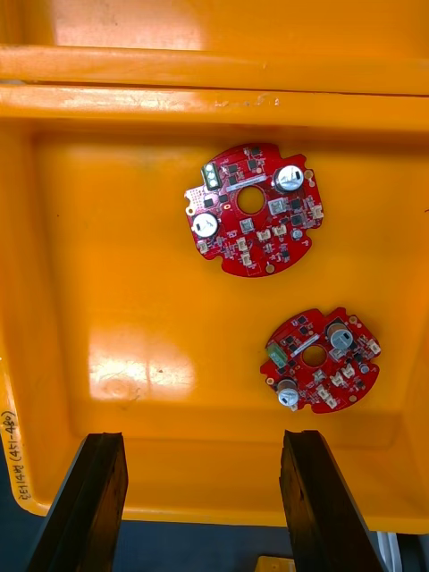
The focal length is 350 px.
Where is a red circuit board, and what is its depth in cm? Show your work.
Location: (279, 233)
Edge pixels: (190, 226), (318, 194)
Size in the image = √((318 − 190)² + (226 − 194)²) = 132 px
True size ≈ 9.1 cm
Distance = focal length × true size / size in the image = 350 × 9.1 / 132 = 24.1 cm
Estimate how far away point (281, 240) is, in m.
0.25
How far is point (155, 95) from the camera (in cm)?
17.2
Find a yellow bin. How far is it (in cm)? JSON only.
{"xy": [105, 292], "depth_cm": 27.9}
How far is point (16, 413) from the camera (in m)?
0.25
